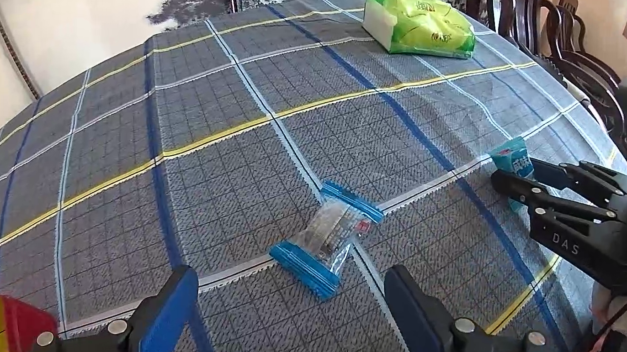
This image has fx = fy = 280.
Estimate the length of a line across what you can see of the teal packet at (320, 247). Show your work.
Actual size ≈ 6.0 cm
Edge pixels: (297, 277), (361, 198)
Apparent size = √((361 − 297)² + (277 − 198)²) = 102 px
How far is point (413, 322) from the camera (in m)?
0.078
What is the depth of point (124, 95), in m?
0.268
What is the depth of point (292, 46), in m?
0.303
